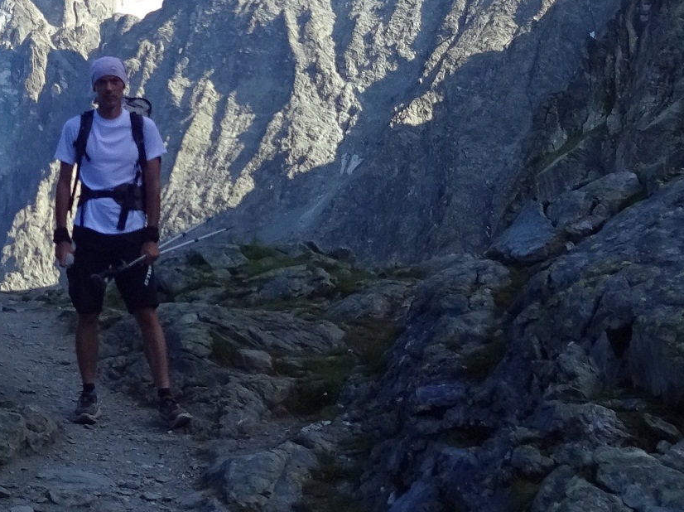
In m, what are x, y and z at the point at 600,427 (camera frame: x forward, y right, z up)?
(7.48, 1.52, -1.00)

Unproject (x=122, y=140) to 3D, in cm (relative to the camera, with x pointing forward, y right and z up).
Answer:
(1001, -189, 99)

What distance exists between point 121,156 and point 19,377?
3.99 meters

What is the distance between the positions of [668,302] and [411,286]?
938 centimetres

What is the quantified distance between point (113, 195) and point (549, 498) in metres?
4.86

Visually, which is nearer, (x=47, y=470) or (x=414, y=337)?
(x=47, y=470)

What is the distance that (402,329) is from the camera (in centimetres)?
1233

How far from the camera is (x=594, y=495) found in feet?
21.7

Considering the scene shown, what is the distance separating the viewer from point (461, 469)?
8.08 metres

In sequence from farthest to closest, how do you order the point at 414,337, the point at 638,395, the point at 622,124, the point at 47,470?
the point at 622,124
the point at 414,337
the point at 47,470
the point at 638,395

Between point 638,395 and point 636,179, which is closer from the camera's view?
point 638,395

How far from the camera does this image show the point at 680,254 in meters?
9.02

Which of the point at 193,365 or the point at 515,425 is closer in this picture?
the point at 515,425

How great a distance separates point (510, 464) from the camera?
24.9ft

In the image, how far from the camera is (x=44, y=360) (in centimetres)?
1440

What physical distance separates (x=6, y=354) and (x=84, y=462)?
4880 mm

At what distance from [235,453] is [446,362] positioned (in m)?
1.95

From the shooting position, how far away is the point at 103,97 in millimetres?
9949

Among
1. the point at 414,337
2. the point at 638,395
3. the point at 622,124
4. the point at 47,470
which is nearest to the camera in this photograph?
the point at 638,395

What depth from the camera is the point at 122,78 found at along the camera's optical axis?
9.98 metres

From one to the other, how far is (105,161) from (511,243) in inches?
188

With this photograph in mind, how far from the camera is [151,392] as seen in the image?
12390mm

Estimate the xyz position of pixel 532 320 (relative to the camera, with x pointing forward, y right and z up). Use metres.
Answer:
(9.68, 1.48, -0.48)
